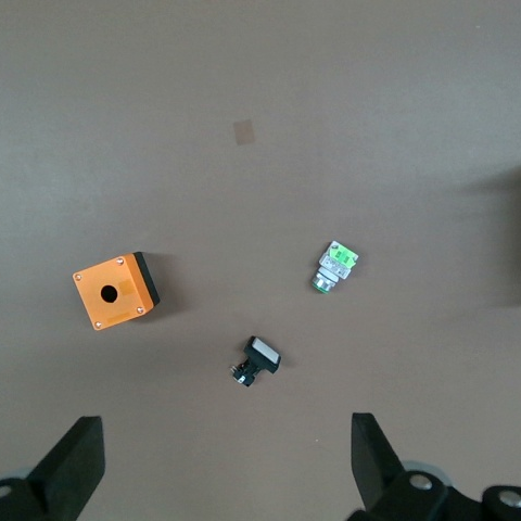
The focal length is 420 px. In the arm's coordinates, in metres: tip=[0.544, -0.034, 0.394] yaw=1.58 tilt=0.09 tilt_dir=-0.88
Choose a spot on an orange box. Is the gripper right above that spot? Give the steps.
Orange box: pixel (116, 288)
Going straight down, the gripper lands at: (270, 267)
Gap right in the image ≈ -0.185 m
Gap up in the image ≈ -0.012 m
Image right, in the arm's axes = (cos(yaw), sin(yaw)) = (cos(1.58), sin(1.58)) = (-0.009, 1.000)
Image up, in the arm's axes = (-sin(yaw), cos(yaw)) = (-1.000, -0.009)
Move = gap right × image right + gap up × image up = -0.185 × (-0.009, 1.000) + (-0.012) × (-1.000, -0.009) = (0.014, -0.185) m
Goal = tip + move = (0.544, -0.034) + (0.014, -0.185) = (0.558, -0.219) m
Distance to move = √(0.014² + (-0.185)²) = 0.186 m
Lined up (within 0.02 m)? 0.186 ≥ 0.02, so no
